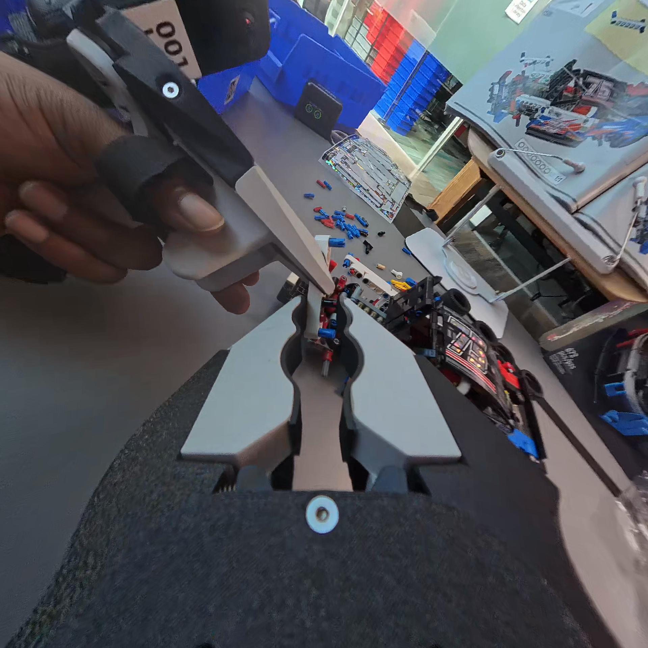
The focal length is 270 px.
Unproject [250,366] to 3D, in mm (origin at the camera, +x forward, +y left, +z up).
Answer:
(88, 24, -14)

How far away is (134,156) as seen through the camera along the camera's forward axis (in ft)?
0.33

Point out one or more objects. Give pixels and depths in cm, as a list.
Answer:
- stand (432,252): 49.1 cm
- sticker sheet (368,175): 49.6 cm

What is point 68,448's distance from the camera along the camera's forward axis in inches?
5.14

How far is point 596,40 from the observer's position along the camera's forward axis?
1.086 feet

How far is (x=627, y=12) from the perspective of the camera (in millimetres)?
320

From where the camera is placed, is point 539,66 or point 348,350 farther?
point 539,66

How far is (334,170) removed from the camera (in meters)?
0.46

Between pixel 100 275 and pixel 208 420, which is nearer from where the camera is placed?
pixel 208 420

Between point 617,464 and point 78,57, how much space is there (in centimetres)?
70.0

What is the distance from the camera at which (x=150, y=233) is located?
0.474ft

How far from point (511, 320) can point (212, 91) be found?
582 millimetres

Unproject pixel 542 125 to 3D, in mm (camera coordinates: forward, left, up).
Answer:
(353, -284, 258)

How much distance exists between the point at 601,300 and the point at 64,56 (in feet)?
6.12

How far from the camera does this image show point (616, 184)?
0.32 metres

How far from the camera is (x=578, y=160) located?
33.5cm

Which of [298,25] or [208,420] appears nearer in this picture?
[208,420]

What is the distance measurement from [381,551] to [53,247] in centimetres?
16.4
